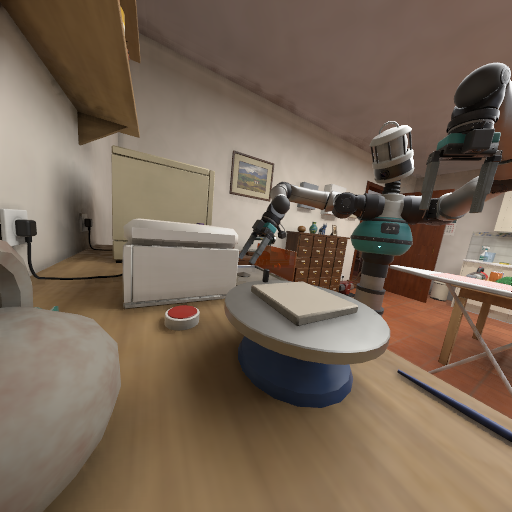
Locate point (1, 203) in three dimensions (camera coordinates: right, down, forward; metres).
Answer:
(-0.557, -0.115, 0.401)

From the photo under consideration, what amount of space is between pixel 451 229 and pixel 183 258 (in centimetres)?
552.0

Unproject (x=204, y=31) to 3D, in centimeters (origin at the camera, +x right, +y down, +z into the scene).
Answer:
(-43.3, -188.7, 154.1)

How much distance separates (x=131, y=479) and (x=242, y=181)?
242.5cm

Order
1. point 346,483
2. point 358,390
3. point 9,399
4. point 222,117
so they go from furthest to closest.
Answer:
point 222,117
point 358,390
point 346,483
point 9,399

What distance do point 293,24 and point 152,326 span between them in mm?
2258

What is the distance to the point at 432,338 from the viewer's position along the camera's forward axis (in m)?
2.176

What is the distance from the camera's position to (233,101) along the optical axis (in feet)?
6.847

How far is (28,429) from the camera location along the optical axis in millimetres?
85

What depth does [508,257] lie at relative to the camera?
3233mm

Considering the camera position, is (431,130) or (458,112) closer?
(458,112)

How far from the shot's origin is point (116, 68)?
0.528 m

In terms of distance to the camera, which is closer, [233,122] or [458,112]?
[458,112]

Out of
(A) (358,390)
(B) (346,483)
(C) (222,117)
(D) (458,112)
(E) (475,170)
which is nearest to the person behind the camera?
(B) (346,483)

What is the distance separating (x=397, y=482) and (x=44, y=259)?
89.0 centimetres

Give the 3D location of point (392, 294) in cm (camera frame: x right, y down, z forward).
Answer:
(286.9, 80.9, 385.2)

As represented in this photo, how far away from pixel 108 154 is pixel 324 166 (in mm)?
2767

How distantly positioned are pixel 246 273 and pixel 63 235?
701mm

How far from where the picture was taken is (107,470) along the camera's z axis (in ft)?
0.444

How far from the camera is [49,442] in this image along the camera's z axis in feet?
0.298

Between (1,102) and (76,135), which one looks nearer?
(1,102)

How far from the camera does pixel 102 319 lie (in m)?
0.325

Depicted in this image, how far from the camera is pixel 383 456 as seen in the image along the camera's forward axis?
0.533 feet
